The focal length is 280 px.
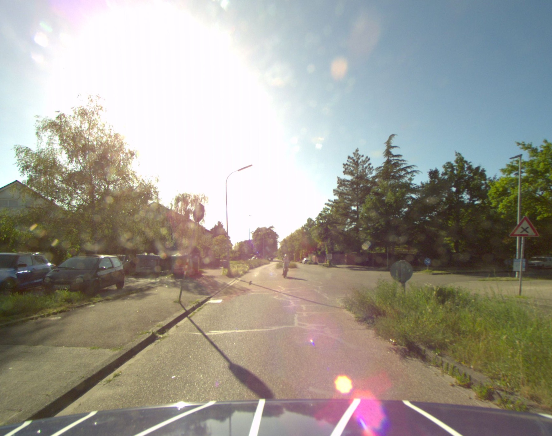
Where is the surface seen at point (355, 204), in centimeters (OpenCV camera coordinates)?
(1222, -184, 4521)

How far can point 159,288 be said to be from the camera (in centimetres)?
1283

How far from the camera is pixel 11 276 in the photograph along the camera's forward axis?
860 centimetres

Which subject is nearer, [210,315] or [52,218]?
[210,315]

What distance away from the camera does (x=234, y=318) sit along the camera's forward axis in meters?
7.31

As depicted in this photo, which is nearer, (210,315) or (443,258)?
(210,315)

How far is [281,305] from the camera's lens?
945cm

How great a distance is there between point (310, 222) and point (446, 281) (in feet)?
141

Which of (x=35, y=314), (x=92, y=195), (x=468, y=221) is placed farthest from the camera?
(x=468, y=221)

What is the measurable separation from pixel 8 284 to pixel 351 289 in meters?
14.0

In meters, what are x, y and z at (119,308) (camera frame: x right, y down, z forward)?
(-4.68, 2.68, 7.79)

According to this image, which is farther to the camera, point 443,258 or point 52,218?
point 443,258

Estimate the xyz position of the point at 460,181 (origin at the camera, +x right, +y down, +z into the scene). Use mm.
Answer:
(24799, -4662, 40526)

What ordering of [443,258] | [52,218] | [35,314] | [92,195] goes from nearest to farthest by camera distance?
[35,314] < [52,218] < [92,195] < [443,258]

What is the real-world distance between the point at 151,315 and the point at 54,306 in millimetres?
2718

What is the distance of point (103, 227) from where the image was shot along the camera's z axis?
21.8 meters

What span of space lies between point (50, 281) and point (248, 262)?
98.2 ft

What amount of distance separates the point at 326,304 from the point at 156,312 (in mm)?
5618

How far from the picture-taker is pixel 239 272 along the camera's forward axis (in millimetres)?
22233

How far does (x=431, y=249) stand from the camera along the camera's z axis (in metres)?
38.1

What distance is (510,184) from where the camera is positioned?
24205mm

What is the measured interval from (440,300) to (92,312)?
9.00 m

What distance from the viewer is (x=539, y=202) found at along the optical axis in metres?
23.5
